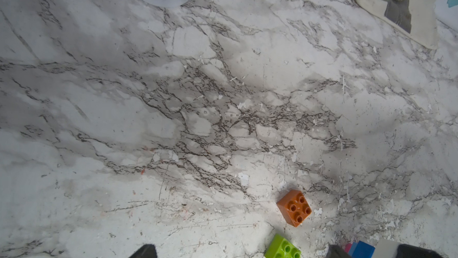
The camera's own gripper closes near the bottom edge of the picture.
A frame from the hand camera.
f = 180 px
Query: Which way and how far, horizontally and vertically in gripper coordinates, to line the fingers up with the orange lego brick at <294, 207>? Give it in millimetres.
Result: Right: 70mm, then down: 69mm.
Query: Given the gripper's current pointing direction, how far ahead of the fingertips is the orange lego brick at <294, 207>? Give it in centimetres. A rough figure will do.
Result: Roughly 10cm.
